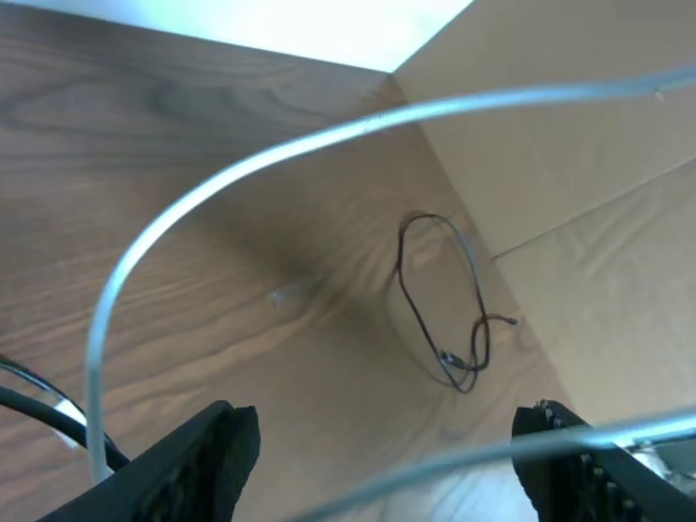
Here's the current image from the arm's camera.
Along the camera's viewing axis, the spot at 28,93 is 382 mm out.
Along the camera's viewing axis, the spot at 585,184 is 767 mm out.
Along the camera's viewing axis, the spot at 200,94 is 519 mm out.
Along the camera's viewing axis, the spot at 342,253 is 578 mm out.
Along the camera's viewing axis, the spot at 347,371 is 496 mm out.
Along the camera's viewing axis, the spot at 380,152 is 757 mm out.
